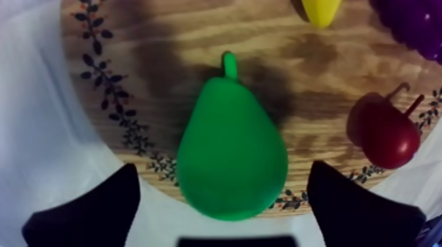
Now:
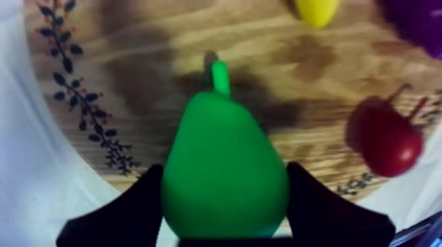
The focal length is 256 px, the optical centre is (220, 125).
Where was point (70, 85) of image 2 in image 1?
[97, 66]
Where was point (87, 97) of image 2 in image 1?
[111, 78]
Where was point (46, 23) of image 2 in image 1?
[81, 9]
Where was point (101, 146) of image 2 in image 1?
[120, 125]
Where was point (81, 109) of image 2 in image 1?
[105, 89]
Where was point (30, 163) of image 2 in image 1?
[47, 141]
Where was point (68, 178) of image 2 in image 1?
[83, 157]
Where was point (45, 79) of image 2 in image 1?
[74, 58]
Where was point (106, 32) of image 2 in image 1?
[137, 21]
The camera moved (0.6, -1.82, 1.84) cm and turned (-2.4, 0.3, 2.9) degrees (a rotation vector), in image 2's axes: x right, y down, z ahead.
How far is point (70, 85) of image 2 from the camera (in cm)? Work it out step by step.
In image 1: (97, 66)
Lens distortion: too large to triangulate
Estimated depth ≈ 13.8 cm
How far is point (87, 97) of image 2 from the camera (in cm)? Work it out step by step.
In image 1: (111, 78)
Lens distortion: too large to triangulate
Estimated depth ≈ 14.5 cm
